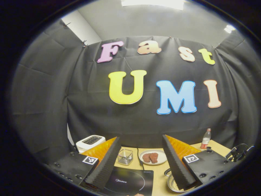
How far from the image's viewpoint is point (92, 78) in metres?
0.850

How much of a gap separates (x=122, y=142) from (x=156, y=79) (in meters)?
0.729

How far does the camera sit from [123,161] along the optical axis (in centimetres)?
42.1

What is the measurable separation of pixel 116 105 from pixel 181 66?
0.766 metres

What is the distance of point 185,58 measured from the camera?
718mm

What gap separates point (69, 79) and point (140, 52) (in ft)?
2.900

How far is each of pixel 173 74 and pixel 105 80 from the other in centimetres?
66.1

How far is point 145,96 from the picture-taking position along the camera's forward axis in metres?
0.725

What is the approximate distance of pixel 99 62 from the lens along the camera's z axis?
885 mm

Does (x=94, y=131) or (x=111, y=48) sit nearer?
(x=94, y=131)

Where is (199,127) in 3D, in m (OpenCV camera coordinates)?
(0.626, 0.314, 0.568)

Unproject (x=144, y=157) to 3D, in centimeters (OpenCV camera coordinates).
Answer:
(8.6, 49.7, 49.1)

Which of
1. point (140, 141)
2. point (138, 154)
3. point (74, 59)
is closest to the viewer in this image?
point (138, 154)

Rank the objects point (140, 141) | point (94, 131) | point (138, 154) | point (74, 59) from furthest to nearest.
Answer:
point (74, 59), point (94, 131), point (140, 141), point (138, 154)

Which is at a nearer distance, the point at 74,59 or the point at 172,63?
the point at 172,63

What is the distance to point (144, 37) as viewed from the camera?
0.868m

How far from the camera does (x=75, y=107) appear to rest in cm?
80.8

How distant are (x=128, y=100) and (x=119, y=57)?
0.543 metres

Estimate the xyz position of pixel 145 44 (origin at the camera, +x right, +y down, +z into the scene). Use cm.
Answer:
(15.8, -71.9, 84.3)

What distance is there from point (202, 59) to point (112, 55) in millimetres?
1067

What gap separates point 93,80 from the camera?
842mm

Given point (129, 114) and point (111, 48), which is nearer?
point (129, 114)

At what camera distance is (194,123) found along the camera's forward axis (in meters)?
0.590
